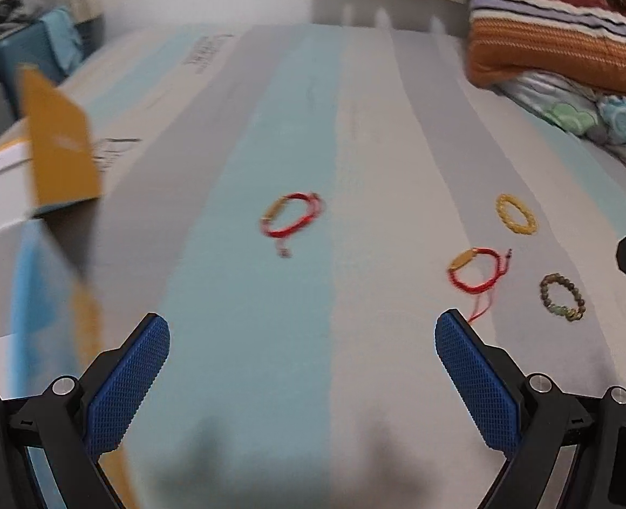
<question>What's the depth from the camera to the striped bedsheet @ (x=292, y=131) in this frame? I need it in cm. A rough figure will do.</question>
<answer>That's 49 centimeters.</answer>
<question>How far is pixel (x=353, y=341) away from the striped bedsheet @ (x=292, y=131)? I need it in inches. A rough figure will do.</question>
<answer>About 14 inches.</answer>
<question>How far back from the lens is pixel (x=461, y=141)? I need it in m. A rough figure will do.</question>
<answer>Approximately 0.50 meters.</answer>
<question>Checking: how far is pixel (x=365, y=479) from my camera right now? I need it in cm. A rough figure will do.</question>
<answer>About 19 centimeters from the camera.</answer>
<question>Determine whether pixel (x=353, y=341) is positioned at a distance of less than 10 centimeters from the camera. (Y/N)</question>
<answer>N.</answer>
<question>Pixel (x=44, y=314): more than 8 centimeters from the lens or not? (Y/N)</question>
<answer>Y.</answer>
